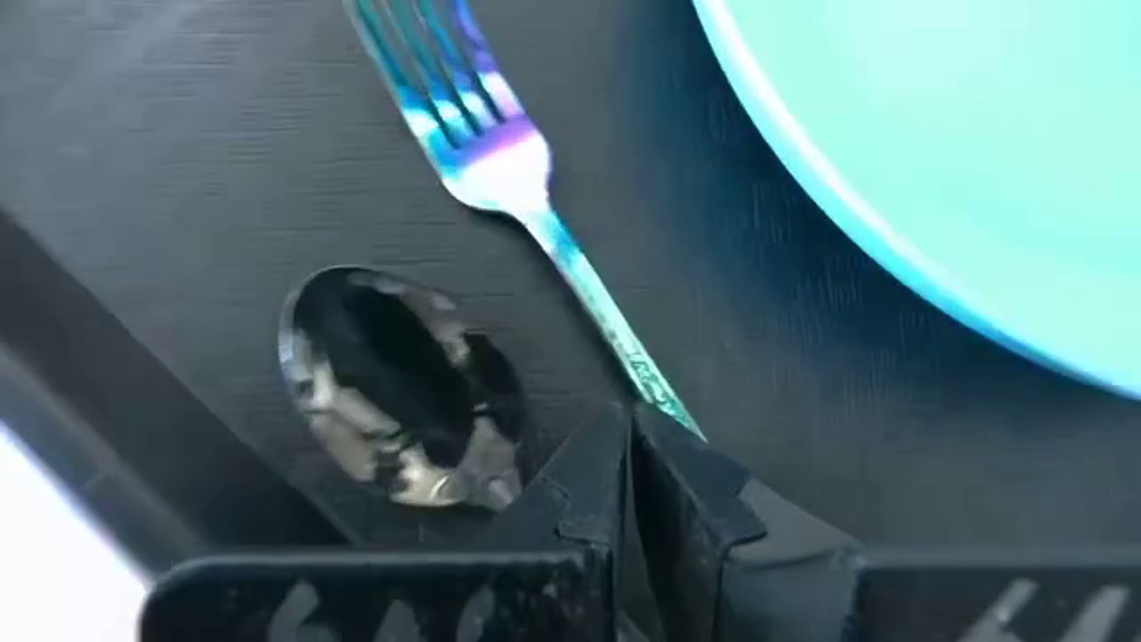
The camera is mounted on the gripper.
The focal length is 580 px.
<question>How wide is the spoon at (402,384) where the fingers would close on it in mm? A rough figure will do. Digits only.</question>
<answer>50</answer>
<question>What is the direct line distance between the spoon at (402,384) and the fork at (476,134) in mm? A rough figure will do. Digits only.</question>
<answer>59</answer>
